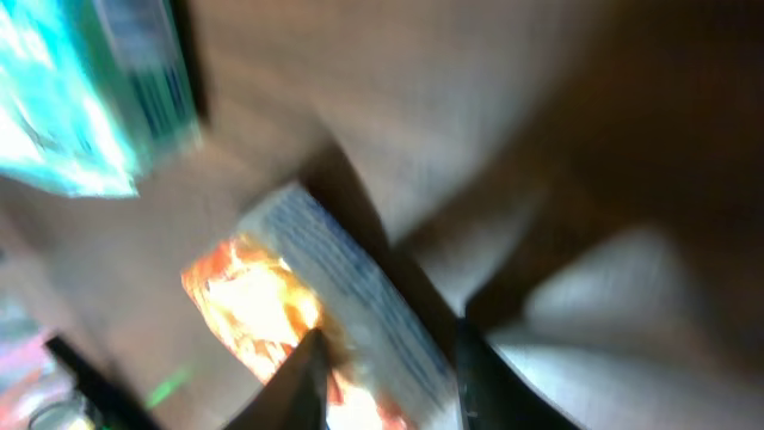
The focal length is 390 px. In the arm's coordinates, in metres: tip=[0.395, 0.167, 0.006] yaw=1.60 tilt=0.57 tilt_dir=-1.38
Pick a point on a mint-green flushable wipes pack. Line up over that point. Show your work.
Mint-green flushable wipes pack: pixel (99, 115)
Spot straight below the gripper: (377, 355)
Offset right in the picture ≈ -0.072 m
Offset up in the picture ≈ 0.052 m
Picture right, in the arm's axes = (cos(yaw), sin(yaw)) = (cos(1.60), sin(1.60)) = (-0.029, 1.000)
Picture up, in the arm's axes = (-sin(yaw), cos(yaw)) = (-1.000, -0.029)
Move = offset right × picture right + offset up × picture up = -0.072 × (-0.029, 1.000) + 0.052 × (-1.000, -0.029) = (-0.050, -0.074) m
Goal = tip + move = (0.395, 0.167) + (-0.050, -0.074) = (0.345, 0.093) m
Length of the move = √((-0.050)² + (-0.074)²) = 0.089 m
Lined up before the move (within 0.02 m)? 0.089 ≥ 0.02, so no
